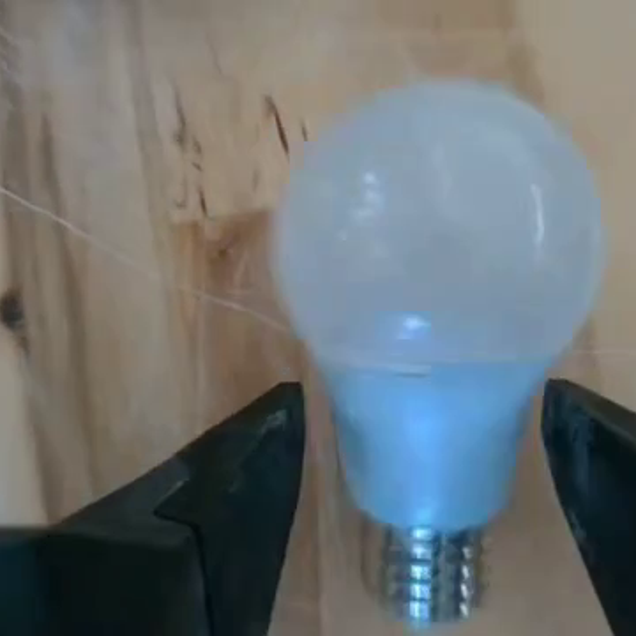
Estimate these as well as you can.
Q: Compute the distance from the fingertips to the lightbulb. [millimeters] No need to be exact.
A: 35 mm
